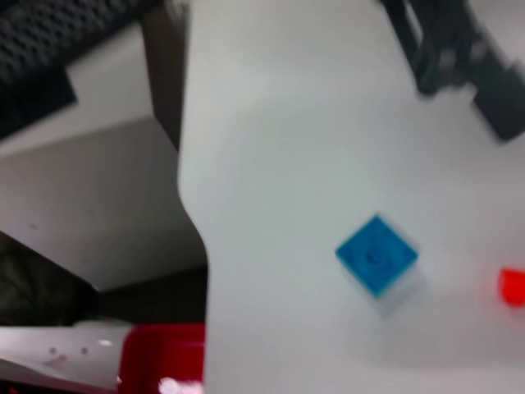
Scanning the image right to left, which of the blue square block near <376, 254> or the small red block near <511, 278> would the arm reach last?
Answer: the blue square block
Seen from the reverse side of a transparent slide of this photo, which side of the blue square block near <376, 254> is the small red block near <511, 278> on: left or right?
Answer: left
